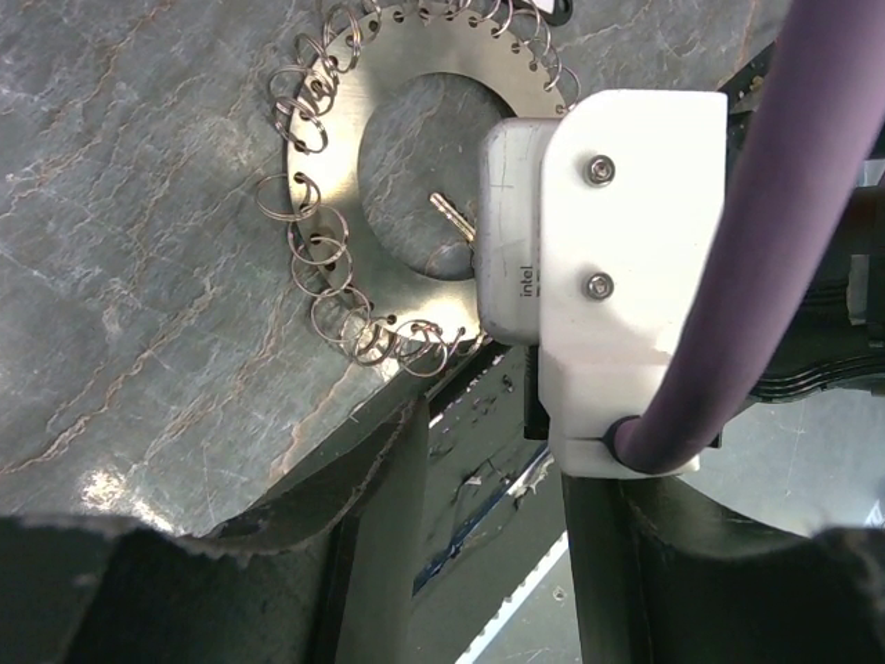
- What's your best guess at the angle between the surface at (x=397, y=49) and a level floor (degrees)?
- ~0 degrees
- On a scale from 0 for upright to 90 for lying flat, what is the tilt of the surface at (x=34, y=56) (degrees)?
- ~90 degrees
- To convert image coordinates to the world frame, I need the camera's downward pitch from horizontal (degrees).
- ~57 degrees
